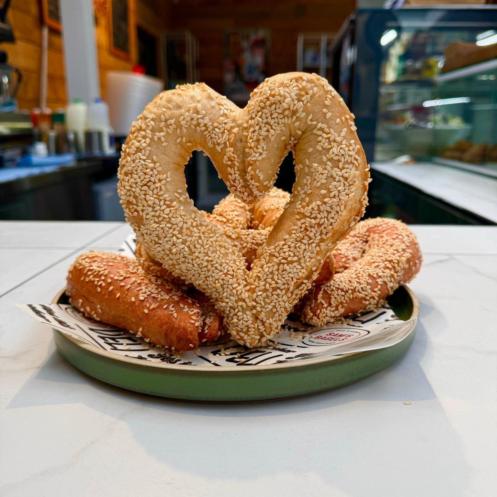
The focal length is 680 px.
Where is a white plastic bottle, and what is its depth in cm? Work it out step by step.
Pixel: (100, 123)
Edge pixels: (95, 99), (109, 154)
Span in pixels = √((109 − 95)² + (154 − 99)²) = 57 px
Physical span ≈ 17.9 cm
Distance from the camera = focal length × physical span ÷ span in pixels = 680 × 17.9 ÷ 57 = 213.5 cm
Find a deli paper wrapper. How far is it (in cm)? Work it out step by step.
Pixel: (232, 352)
Edge pixels: (17, 304), (405, 337)
Span in pixels = √((405 − 17)² + (337 − 304)²) = 389 px
Physical span ≈ 26.0 cm
Distance from the camera = focal length × physical span ÷ span in pixels = 680 × 26.0 ÷ 389 = 45.4 cm
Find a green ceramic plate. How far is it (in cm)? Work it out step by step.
Pixel: (234, 376)
Edge pixels: (78, 368), (406, 350)
Span in pixels = √((406 − 78)² + (368 − 350)²) = 328 px
Physical span ≈ 19.7 cm
Distance from the camera = focal length × physical span ÷ span in pixels = 680 × 19.7 ÷ 328 = 40.8 cm
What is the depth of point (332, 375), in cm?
41.2
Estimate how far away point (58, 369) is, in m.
0.454
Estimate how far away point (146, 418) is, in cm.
40.2
